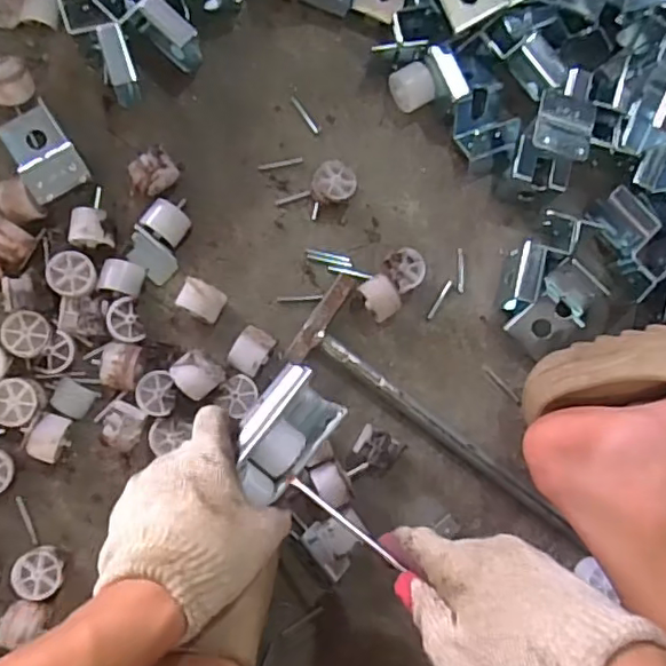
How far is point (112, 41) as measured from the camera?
513mm

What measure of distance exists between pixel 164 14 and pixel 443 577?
0.461 m

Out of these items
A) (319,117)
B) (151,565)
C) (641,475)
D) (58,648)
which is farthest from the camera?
(319,117)

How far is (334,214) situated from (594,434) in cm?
27.1

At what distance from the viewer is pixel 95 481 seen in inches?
20.64

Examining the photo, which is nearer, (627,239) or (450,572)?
(450,572)

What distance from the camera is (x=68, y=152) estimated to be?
50.5 cm

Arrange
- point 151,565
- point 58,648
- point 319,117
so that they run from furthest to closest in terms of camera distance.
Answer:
1. point 319,117
2. point 151,565
3. point 58,648

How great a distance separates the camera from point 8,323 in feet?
1.650

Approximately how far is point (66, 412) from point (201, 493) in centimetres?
18.3

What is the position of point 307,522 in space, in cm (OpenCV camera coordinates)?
(-2.0, 15.0, 52.5)

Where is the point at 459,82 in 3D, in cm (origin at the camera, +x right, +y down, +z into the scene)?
(10.5, -20.9, 55.4)

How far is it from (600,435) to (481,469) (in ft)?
0.354

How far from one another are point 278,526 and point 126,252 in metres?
0.259

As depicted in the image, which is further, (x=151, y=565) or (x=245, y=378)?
(x=245, y=378)

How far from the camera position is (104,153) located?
1.796ft

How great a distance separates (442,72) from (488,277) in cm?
17.7

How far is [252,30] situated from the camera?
0.571m

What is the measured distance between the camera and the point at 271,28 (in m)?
0.575

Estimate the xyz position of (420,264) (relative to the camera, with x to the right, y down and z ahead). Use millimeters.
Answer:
(72, -56, 549)

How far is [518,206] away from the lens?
0.587m

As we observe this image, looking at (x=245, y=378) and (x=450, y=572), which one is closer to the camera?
(x=450, y=572)

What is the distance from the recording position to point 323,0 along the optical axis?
0.565m
